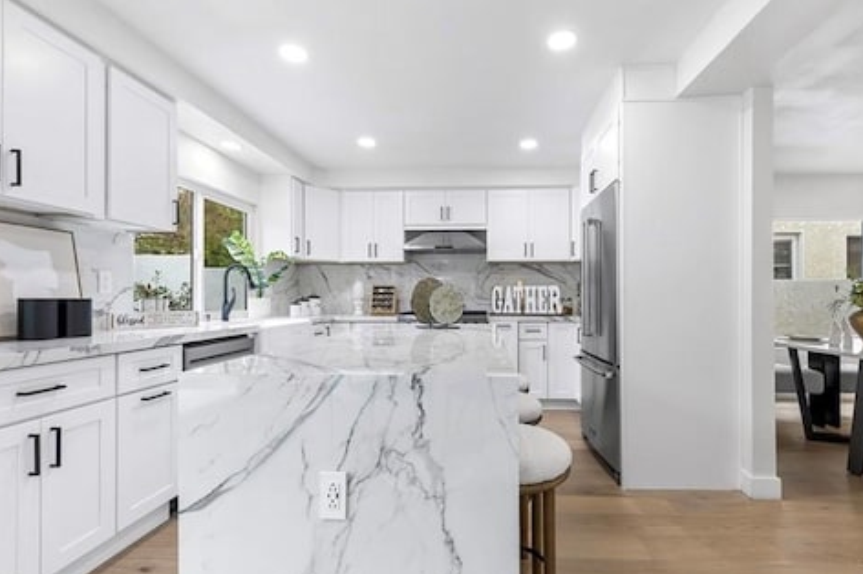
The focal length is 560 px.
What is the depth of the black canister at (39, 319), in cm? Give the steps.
Endpoints: (17, 319), (60, 319)
Real span ≈ 18.2 cm
Span in the image = 60 - 17 = 43 px
Depth = focal length × real span / span in the image = 560 × 18.2 / 43 = 237.0 cm
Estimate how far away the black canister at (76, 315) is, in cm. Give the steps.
Endpoints: (76, 298), (76, 337)
Real span ≈ 17.7 cm
Span in the image = 337 - 298 = 39 px
Depth = focal length × real span / span in the image = 560 × 17.7 / 39 = 254.2 cm
